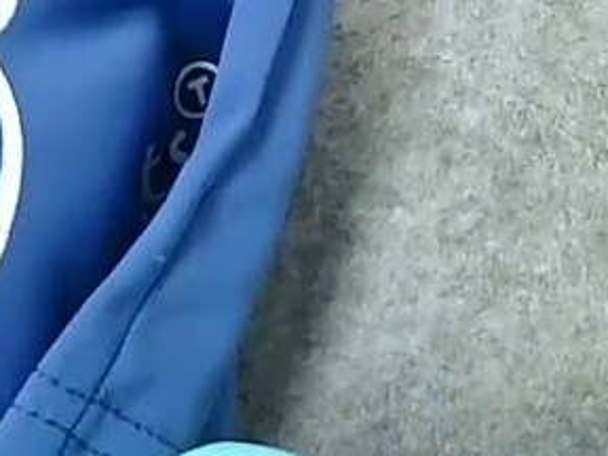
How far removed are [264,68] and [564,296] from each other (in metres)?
0.083

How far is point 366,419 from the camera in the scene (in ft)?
0.645

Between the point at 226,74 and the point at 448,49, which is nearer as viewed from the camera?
the point at 226,74

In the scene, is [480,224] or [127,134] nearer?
[127,134]

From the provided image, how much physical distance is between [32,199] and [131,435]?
0.137ft

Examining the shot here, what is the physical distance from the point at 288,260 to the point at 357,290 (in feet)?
0.053

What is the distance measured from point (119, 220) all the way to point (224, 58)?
1.31 inches

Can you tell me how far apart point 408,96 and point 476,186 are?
0.082 feet

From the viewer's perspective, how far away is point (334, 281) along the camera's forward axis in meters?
0.204

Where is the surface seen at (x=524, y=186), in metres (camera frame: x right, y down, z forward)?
(0.048, -0.009, 0.210)

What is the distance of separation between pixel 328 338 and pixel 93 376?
62mm

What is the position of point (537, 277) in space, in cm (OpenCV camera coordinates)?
(5.0, 1.1, 20.5)

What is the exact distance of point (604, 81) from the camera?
21.7cm

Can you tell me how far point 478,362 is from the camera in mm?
200

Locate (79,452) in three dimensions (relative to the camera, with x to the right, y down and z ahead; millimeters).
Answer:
(-36, 35, 150)

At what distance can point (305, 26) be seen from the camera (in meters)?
0.180

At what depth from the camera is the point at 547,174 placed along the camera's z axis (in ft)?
0.693

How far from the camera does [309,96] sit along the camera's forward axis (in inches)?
7.12

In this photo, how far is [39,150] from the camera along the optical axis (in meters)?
0.161

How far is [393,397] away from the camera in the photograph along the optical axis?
0.649 ft

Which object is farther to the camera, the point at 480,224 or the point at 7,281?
the point at 480,224
